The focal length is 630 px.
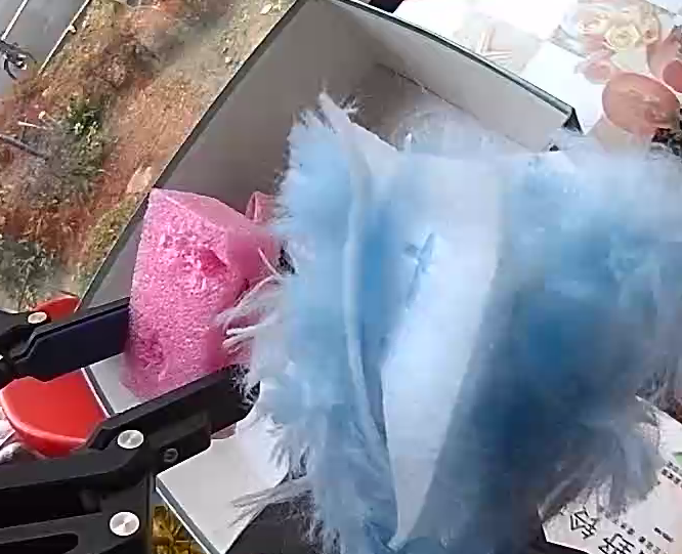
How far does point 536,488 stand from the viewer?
0.273ft

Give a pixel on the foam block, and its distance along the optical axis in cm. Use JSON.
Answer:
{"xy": [185, 291], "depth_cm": 18.1}

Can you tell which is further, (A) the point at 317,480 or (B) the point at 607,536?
(B) the point at 607,536

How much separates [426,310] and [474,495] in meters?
0.026

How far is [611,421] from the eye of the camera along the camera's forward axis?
81mm

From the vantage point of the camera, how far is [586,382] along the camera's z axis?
8.0 centimetres

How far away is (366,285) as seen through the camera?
88 millimetres

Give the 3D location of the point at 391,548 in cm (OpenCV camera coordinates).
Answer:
(0.7, 3.9, 8.6)

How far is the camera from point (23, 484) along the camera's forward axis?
0.132 meters

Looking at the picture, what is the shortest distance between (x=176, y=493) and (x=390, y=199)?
0.294 metres

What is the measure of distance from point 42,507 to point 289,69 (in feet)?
1.098

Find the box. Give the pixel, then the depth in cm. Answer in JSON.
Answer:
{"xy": [419, 44], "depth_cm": 34.5}

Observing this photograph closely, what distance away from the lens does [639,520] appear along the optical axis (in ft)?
0.764

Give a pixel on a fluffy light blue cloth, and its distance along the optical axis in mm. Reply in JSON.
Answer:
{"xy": [482, 352], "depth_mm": 77}

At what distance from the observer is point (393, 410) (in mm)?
83

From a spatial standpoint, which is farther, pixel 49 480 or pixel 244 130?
pixel 244 130

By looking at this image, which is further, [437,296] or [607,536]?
[607,536]

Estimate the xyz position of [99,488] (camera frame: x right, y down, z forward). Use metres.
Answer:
(-0.060, 0.050, 0.140)

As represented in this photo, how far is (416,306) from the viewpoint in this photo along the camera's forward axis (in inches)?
3.28

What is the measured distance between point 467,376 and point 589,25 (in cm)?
38.0
